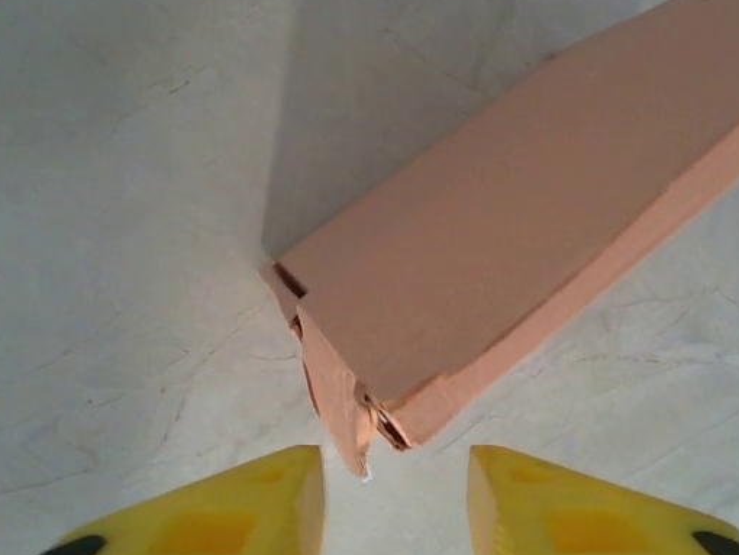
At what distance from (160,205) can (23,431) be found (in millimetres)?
93

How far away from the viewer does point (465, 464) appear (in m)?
0.253

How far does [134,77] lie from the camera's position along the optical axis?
0.198 metres

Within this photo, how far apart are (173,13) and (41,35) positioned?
4.3 cm

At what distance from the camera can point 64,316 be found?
0.670ft

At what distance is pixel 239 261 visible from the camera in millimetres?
216

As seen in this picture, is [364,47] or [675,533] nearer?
[675,533]

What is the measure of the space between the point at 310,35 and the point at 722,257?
0.722ft

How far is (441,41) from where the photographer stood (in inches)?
8.74

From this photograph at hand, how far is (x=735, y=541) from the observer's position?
61 millimetres

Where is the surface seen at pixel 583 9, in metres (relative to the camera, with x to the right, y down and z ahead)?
(0.091, -0.114, 0.234)

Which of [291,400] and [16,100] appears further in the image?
[291,400]

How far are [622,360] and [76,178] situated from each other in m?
0.242

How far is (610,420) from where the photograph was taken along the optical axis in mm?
269

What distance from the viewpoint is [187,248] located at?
0.211m

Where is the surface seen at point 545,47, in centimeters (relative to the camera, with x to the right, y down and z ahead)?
(7.4, -9.7, 23.3)

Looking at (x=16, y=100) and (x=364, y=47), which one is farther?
(x=364, y=47)

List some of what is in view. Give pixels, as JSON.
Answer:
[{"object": "box", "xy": [558, 216]}]
